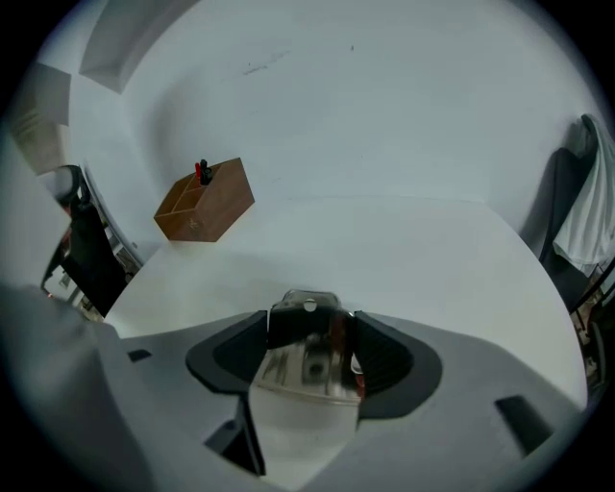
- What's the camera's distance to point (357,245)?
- roughly 0.218 meters
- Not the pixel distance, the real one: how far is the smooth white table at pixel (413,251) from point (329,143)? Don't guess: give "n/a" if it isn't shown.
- roughly 0.246 meters
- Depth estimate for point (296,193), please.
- roughly 0.336 meters
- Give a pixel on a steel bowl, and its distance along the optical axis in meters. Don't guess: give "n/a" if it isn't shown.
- n/a
